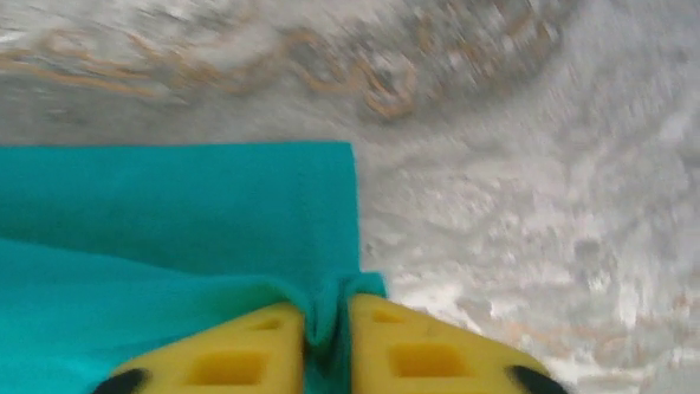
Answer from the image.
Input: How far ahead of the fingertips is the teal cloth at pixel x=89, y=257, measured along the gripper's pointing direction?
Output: Approx. 1.6 in.
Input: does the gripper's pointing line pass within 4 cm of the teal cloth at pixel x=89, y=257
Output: No
